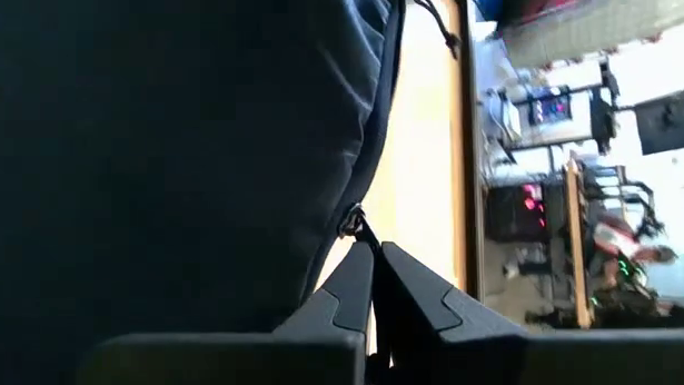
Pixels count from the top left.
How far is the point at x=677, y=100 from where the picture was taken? Roughly 9.5 ft.
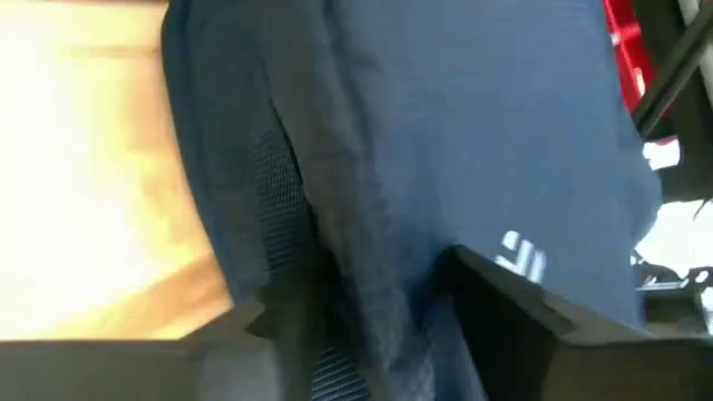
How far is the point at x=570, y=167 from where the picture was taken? Roughly 0.6 ft.
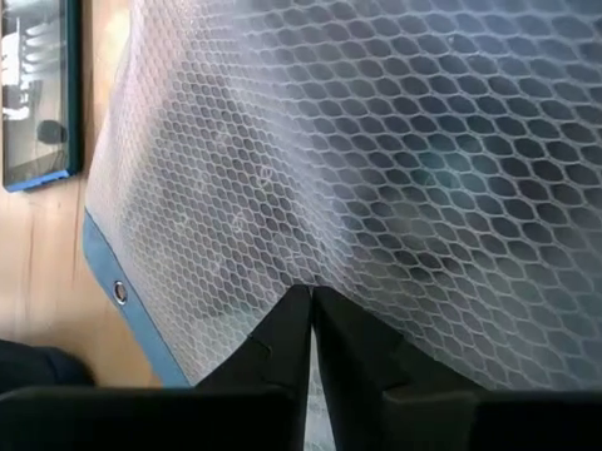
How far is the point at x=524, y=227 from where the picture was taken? Roughly 0.3 ft.
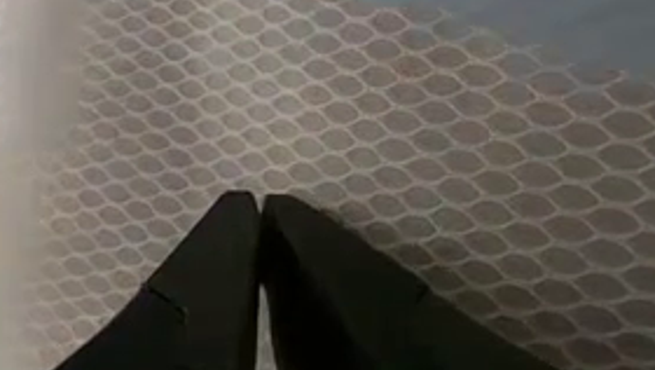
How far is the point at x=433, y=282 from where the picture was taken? Roughly 0.3 ft.
